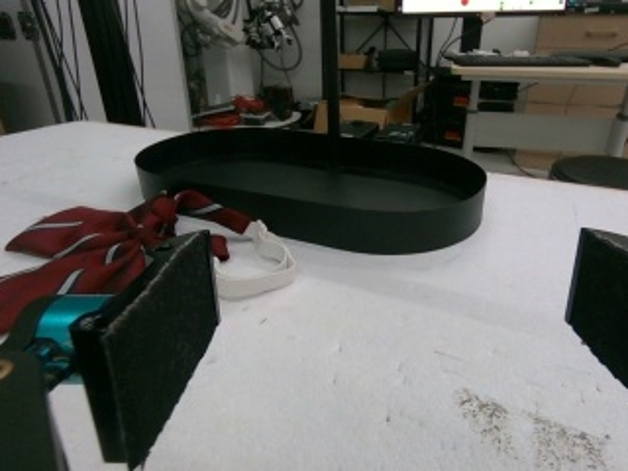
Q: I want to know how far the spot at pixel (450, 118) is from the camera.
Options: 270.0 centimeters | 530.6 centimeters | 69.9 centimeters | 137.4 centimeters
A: 270.0 centimeters
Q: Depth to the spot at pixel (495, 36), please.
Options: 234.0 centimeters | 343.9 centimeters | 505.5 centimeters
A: 234.0 centimeters
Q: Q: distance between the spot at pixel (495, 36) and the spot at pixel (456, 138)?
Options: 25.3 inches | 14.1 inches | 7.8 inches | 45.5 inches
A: 25.3 inches
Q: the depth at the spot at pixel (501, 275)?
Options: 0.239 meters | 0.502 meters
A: 0.239 meters
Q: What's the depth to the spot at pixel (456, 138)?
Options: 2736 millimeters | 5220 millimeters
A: 2736 millimeters
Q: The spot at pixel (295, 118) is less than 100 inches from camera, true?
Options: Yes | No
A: No
